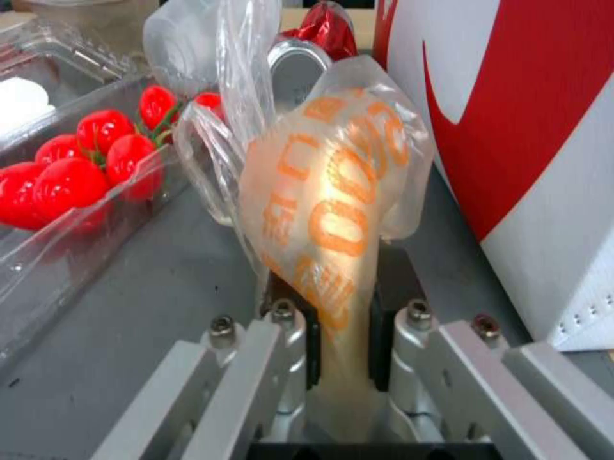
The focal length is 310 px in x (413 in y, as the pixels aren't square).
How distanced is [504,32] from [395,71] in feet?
0.432

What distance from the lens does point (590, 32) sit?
8.9 centimetres

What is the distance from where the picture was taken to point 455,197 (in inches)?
6.45

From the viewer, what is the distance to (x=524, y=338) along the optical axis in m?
0.120

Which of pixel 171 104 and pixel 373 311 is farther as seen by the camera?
pixel 171 104

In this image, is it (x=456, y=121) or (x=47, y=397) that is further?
(x=456, y=121)

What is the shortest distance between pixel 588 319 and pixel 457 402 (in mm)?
69

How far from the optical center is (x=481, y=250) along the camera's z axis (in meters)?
0.151

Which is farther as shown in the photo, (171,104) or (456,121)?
(171,104)

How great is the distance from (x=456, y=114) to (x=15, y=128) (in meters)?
0.272

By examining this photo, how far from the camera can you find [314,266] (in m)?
0.092

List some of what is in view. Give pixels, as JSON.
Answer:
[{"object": "clear plastic bag", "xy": [332, 191]}]

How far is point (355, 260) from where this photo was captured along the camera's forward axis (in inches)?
3.60

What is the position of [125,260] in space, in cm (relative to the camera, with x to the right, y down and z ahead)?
(-9.0, 1.1, 15.1)

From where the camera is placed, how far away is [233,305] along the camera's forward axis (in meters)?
0.135

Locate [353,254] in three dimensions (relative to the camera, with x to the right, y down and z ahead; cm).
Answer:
(1.3, 0.5, 9.1)

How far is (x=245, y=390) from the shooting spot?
0.208ft

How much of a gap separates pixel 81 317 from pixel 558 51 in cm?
19.3
